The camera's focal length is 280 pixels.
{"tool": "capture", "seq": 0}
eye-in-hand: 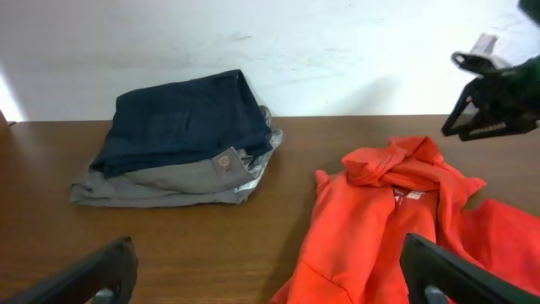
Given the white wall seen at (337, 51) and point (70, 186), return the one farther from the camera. the white wall seen at (337, 51)
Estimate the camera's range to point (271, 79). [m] 0.587 meters
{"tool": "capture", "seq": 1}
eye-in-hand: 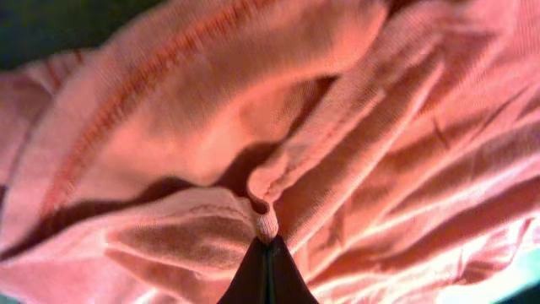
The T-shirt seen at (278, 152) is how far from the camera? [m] 0.107 meters
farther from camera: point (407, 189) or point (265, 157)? point (407, 189)
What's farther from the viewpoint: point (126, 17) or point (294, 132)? point (294, 132)
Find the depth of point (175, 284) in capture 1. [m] 0.129 meters
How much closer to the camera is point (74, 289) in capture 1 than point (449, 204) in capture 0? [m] 0.212 meters
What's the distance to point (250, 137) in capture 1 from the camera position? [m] 0.101 meters
